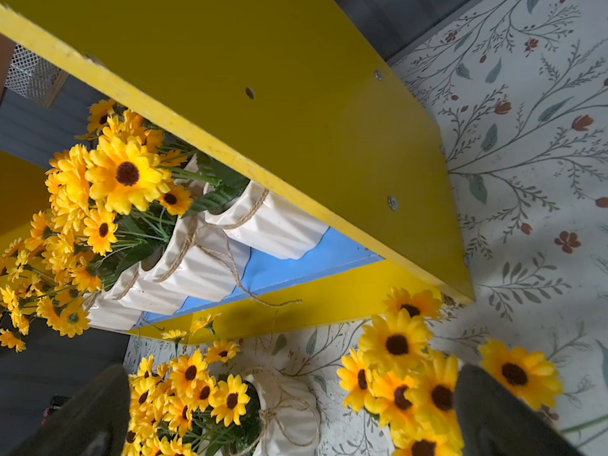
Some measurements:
<question>what's the side-to-side gap from the fingers to the sunflower pot at pixel column 284, row 451
I need it in mm.</question>
<answer>The off-center distance of the sunflower pot at pixel column 284, row 451 from the gripper centerline is 15 mm left.</answer>
<question>What's the camera depth reading for the sunflower pot at pixel column 284, row 451? I need it in mm.</question>
<answer>From the viewpoint of this photo, the sunflower pot at pixel column 284, row 451 is 330 mm away.</answer>
<question>Gripper-frame vertical error to the sunflower pot at pixel column 284, row 451? I need it in mm.</question>
<answer>In the tool frame, the up-or-down offset from the tool line to the sunflower pot at pixel column 284, row 451 is 270 mm down.</answer>
